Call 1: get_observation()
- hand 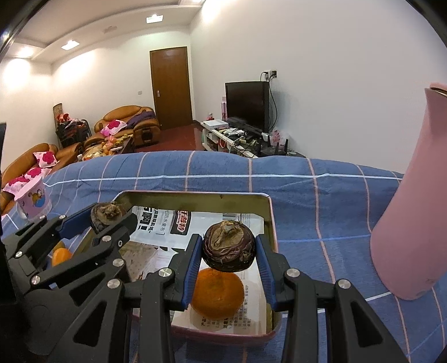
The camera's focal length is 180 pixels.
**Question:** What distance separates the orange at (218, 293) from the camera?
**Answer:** 109 mm

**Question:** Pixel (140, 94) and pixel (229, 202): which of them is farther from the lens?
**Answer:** pixel (140, 94)

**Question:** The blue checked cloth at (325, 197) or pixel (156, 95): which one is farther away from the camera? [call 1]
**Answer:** pixel (156, 95)

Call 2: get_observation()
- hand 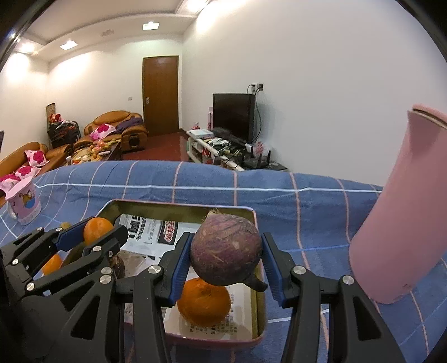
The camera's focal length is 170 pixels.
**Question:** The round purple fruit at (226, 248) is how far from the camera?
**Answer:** 88 mm

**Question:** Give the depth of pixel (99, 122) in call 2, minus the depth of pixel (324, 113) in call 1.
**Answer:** 1726 mm

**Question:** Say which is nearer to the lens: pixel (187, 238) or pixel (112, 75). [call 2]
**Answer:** pixel (187, 238)

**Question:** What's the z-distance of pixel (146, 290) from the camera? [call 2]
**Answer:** 57 mm

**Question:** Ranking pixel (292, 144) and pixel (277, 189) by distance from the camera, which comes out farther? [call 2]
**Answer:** pixel (292, 144)

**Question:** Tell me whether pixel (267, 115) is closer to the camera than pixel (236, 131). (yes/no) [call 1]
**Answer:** yes

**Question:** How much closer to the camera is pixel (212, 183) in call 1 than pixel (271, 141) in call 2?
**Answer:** 1158 mm

